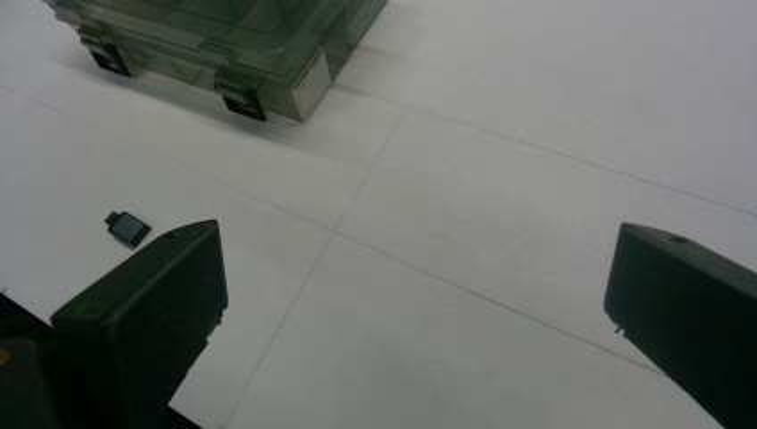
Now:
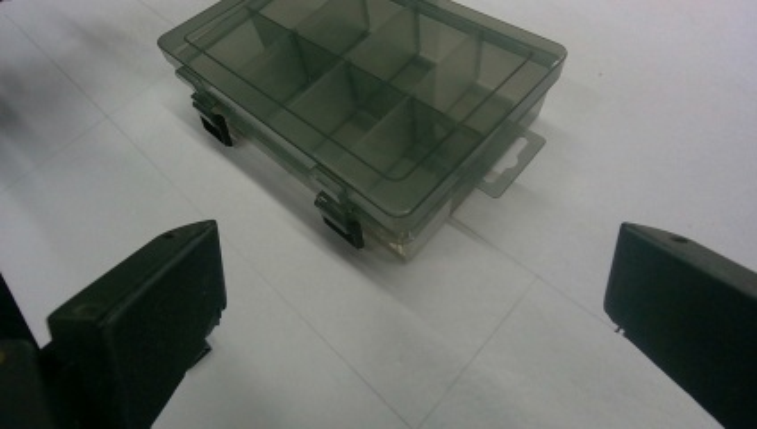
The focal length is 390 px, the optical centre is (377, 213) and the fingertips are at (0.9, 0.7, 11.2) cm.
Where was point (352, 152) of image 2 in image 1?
[242, 26]
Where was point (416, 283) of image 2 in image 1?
[315, 134]
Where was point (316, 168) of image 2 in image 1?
[206, 43]
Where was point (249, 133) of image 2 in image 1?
[145, 62]
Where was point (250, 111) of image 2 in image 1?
[143, 16]
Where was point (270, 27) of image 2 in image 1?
out of view
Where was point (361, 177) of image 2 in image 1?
[245, 38]
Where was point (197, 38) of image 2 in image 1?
out of view
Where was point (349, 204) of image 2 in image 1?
[239, 68]
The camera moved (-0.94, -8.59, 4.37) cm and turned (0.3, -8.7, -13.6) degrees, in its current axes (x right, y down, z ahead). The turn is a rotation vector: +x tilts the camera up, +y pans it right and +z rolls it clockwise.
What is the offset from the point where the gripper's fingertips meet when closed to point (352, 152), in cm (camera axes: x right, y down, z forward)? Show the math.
Same point in image 1: (242, 26)
Lens distortion: small
Corrected for the turn = (242, 26) rotated by (-0.3, 8.7, 13.6) degrees = (350, 15)
Disparity in y = 15 − 152 = -137 px
Pixels from centre = 15 − 213 = -198 px
Depth = (focal length × move down − pixels from centre × move ahead) ÷ disparity = (390 × (-8.59) − (-198) × 4.37) ÷ (-137) = (-3350.1 − (-865.26)) ÷ (-137) = -2484.84 ÷ (-137) = 18.1 cm
Right of the camera = (x − centre x) × depth ÷ focal length = (352 − 377) × 18.1 ÷ 390 = -1.2 cm
Down from the camera = (y − centre y) × depth ÷ focal length = (152 − 213) × 18.1 ÷ 390 = -2.8 cm
From the fingertips = (right, down, depth) − fingertips = (-1.2, -2.8, 18.1) − (0.9, 0.7, 11.2) = (-2.1, -3.5, 6.9) cm
Would the fingertips close on that exact spot? no
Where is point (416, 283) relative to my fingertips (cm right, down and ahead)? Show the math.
Same point in image 1: (315, 134)
Lens distortion: small
Corrected for the turn = (315, 134) rotated by (-0.3, 8.7, 13.6) degrees = (394, 132)
Disparity in y = 132 − 283 = -151 px
Pixels from centre = 132 − 213 = -81 px
Depth = (focal length × move down − pixels from centre × move ahead) ÷ disparity = (390 × (-8.59) − (-81) × 4.37) ÷ (-151) = (-3350.1 − (-353.97)) ÷ (-151) = -2996.13 ÷ (-151) = 19.8 cm
Right of the camera = (x − centre x) × depth ÷ focal length = (416 − 377) × 19.8 ÷ 390 = 2.0 cm
Down from the camera = (y − centre y) × depth ÷ focal length = (283 − 213) × 19.8 ÷ 390 = 3.6 cm
From the fingertips = (right, down, depth) − fingertips = (2.0, 3.6, 19.8) − (0.9, 0.7, 11.2) = (1.1, 2.9, 8.6) cm
Would the fingertips close on that exact spot? no
